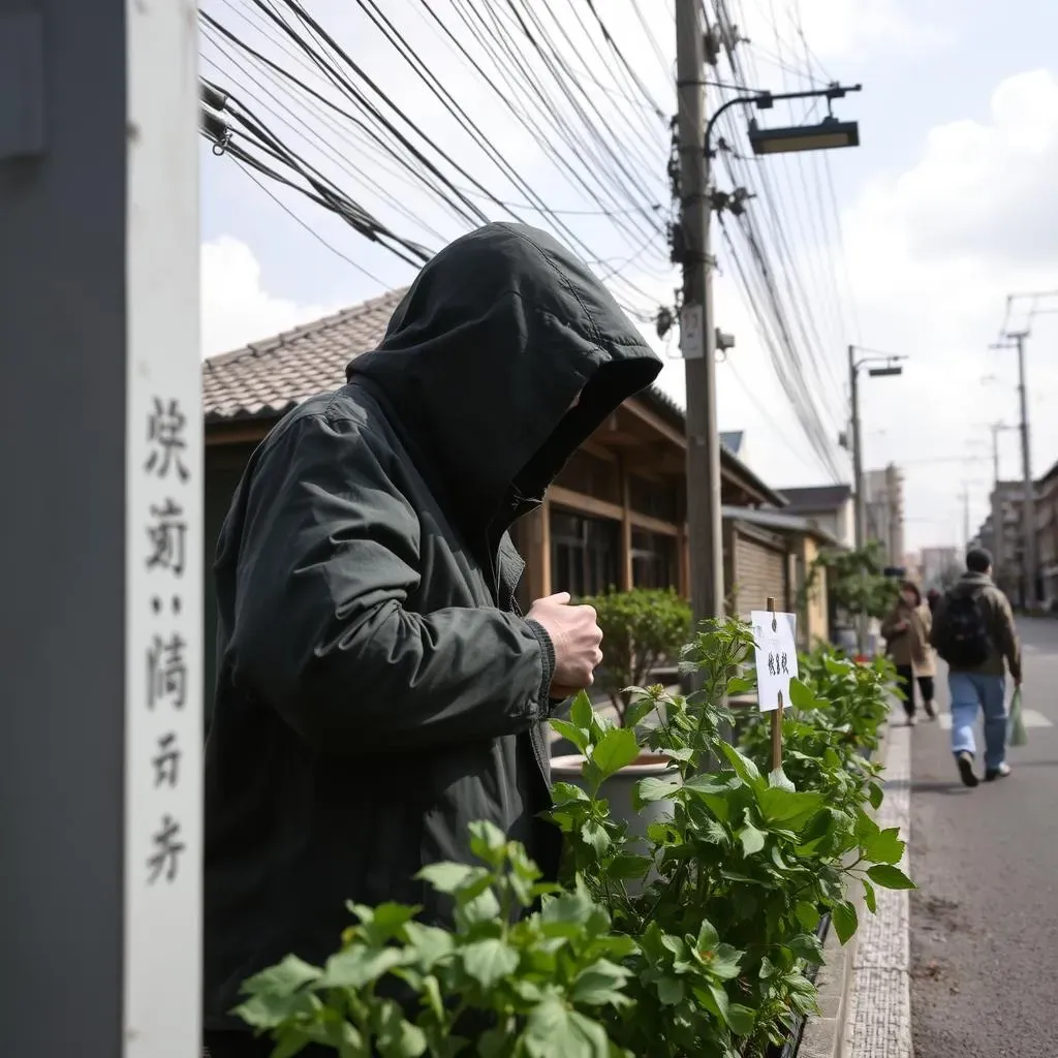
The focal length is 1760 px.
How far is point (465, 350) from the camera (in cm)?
265.3
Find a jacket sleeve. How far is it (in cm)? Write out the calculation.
Position in the image: (363, 612)
Endpoints: (255, 472), (471, 739)
Size in the image = √((471 − 255)² + (739 − 472)²) = 343 px
Physical size ≈ 48.2 cm
Distance from the camera = focal length × physical size ÷ size in the image = 1760 × 48.2 ÷ 343 = 247.3 cm
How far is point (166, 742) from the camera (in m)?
2.235
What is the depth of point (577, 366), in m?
2.675
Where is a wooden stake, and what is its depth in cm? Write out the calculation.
Position in the image: (777, 712)
Endpoints: (770, 596), (777, 769)
Size in the image = √((777 − 770)² + (769 − 596)²) = 173 px
Physical size ≈ 32.7 cm
Distance from the camera = focal length × physical size ÷ size in the image = 1760 × 32.7 ÷ 173 = 332.7 cm
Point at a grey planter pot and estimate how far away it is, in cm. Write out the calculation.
Position in the image: (624, 794)
Endpoints: (571, 753), (660, 821)
Size in the image = √((660 − 571)² + (821 − 753)²) = 112 px
Physical size ≈ 25.4 cm
Distance from the camera = focal length × physical size ÷ size in the image = 1760 × 25.4 ÷ 112 = 399.1 cm
